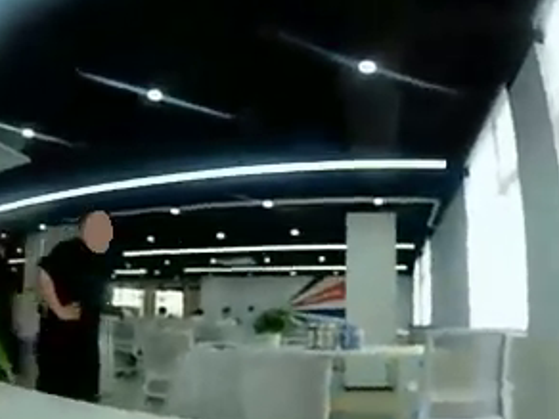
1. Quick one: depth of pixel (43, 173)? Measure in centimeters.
417.2 cm
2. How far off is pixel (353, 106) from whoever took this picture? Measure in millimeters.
3441 mm
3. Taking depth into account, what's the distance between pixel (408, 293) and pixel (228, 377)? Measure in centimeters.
401.6 cm
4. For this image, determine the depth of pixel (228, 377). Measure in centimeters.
97.5 cm
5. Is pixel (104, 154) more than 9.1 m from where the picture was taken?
no
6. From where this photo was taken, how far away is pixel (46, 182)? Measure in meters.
4.270 m
